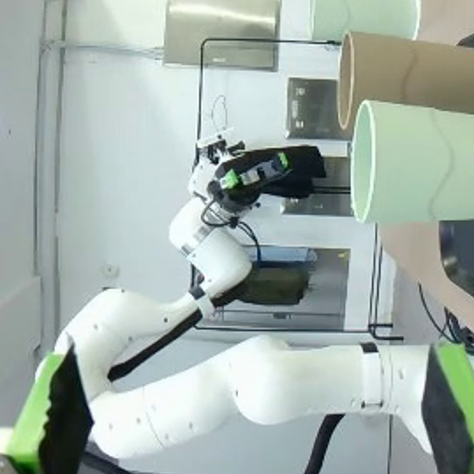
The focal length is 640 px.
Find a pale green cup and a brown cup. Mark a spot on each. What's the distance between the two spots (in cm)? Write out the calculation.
Pale green cup: pixel (427, 164), depth ≈ 40.2 cm
Brown cup: pixel (392, 69), depth ≈ 50.3 cm
Gap in the image plane ≈ 8.0 cm
Depth gap = 50.3 - 40.2 = 10.1 cm
Total distance = √(gap in the image plane² + depth gap²) = √(8.0² + 10.1²) = 12.9 cm
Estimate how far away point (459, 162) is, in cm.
40.4
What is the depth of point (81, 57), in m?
4.513
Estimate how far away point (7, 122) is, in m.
3.715
